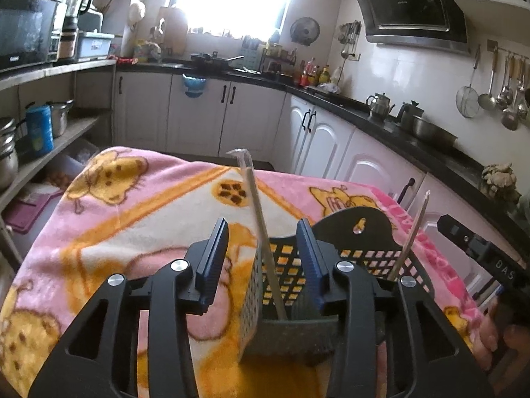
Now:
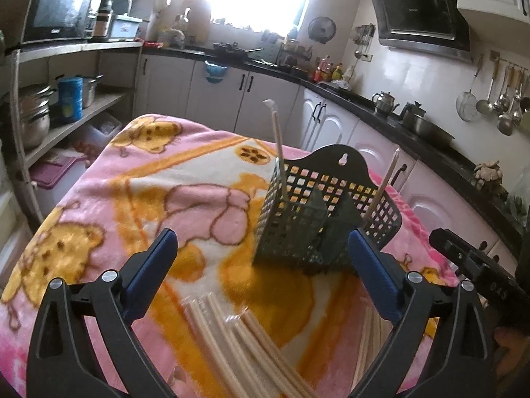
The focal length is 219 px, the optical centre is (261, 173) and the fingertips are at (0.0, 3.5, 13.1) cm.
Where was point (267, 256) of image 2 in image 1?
[258, 353]
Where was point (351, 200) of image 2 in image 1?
[368, 270]
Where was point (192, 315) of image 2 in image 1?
out of view
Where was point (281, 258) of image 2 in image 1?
[276, 355]
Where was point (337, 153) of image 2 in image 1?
[350, 220]
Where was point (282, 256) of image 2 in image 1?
[277, 353]
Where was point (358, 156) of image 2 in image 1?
[378, 214]
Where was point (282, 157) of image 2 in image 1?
[265, 235]
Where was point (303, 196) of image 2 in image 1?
[302, 277]
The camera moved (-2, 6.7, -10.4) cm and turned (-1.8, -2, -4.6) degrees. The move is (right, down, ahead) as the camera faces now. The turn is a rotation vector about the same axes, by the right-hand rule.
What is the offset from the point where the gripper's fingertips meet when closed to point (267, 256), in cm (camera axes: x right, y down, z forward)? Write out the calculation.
In image 1: (258, 353)
Lens distortion: too large to triangulate
Estimated depth: about 27.0 cm
Right of the camera: about 0.8 cm
Down from the camera: about 10.8 cm
Offset = (right, down, depth) - fingertips = (0.8, 10.8, 27.0) - (0.0, 3.5, 13.1) = (0.8, 7.3, 13.9) cm
Would the fingertips close on that exact spot? no
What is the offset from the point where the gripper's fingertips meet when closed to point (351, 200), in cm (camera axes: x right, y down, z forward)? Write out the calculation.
In image 1: (368, 270)
Lens distortion: too large to triangulate
Estimated depth: about 27.1 cm
Right of the camera: about 12.1 cm
Down from the camera: about 3.7 cm
Offset = (right, down, depth) - fingertips = (12.1, 3.7, 27.1) - (0.0, 3.5, 13.1) = (12.1, 0.2, 14.0) cm
Would the fingertips close on that exact spot? no
